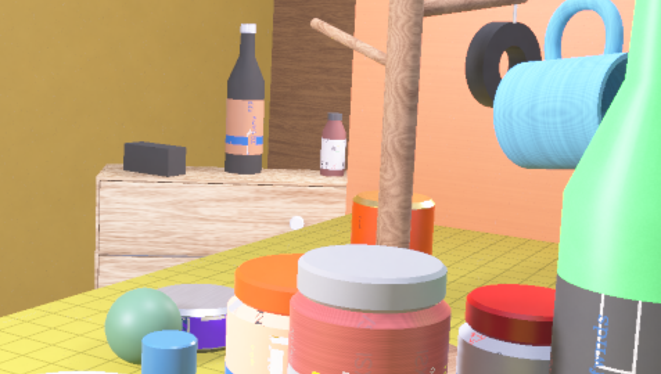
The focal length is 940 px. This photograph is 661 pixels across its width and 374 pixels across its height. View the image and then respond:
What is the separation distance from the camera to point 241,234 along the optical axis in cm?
181.5

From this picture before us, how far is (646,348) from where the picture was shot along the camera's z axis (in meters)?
0.377

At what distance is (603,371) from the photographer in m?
0.387

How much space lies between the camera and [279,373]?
1.537ft

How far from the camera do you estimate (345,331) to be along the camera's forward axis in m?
0.384

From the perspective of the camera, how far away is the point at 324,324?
388 millimetres

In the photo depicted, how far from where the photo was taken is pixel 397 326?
1.260ft

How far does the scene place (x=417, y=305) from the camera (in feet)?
1.276

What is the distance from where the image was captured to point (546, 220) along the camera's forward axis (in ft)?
3.991
